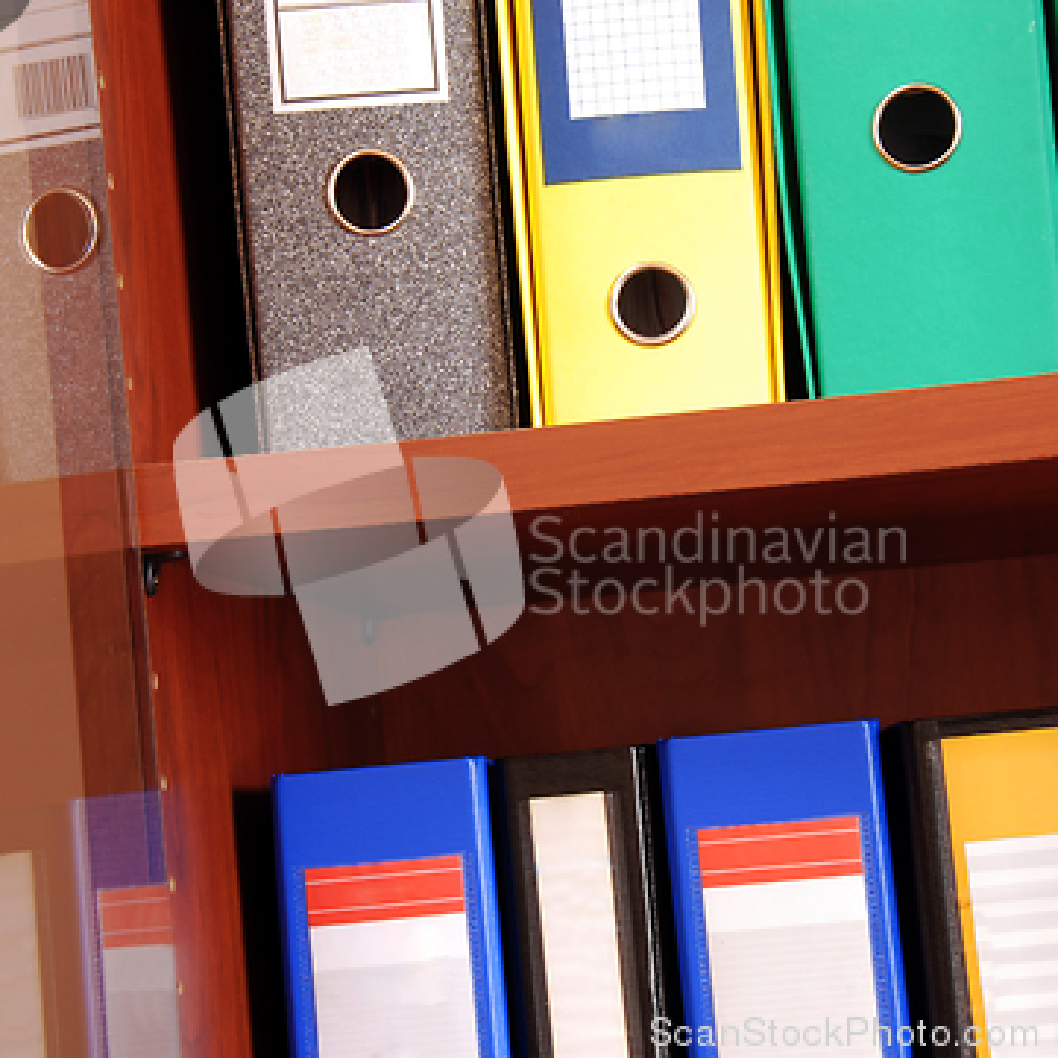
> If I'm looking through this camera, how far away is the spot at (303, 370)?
630 millimeters
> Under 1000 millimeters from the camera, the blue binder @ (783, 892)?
yes
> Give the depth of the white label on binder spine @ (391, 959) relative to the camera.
642 millimeters
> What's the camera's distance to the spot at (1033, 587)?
823 millimeters
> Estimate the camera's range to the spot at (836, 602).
832 millimeters
